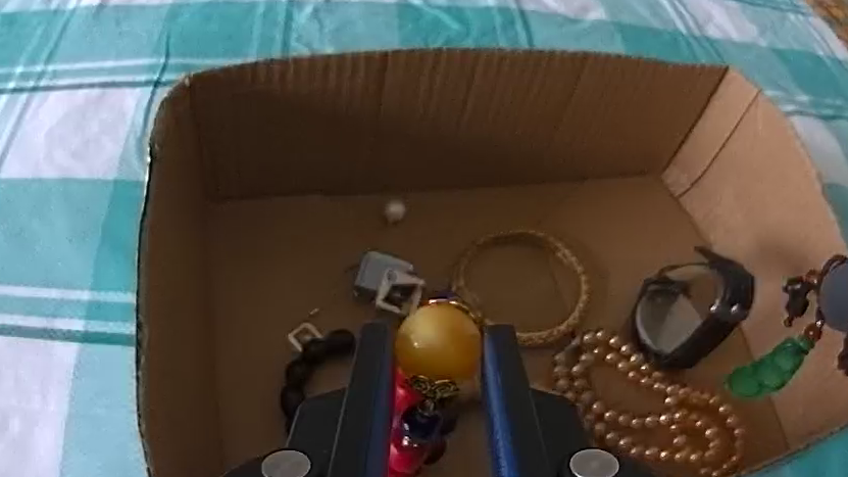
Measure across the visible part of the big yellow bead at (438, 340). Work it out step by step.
Real size ≈ 1.6 cm
Opposite edges: (434, 379), (443, 301)
Apparent size = √((443 - 434)² + (379 - 301)²) = 79 px
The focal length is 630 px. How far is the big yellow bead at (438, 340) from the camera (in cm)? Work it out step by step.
Depth = focal length · real size / apparent size = 630 · 1.6 / 79 = 12.8 cm
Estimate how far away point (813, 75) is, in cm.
50.9
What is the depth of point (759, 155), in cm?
30.7
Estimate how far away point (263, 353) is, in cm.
26.6
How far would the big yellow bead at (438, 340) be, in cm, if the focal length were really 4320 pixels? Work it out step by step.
Depth = focal length · real size / apparent size = 4320 · 1.6 / 79 = 87.5 cm
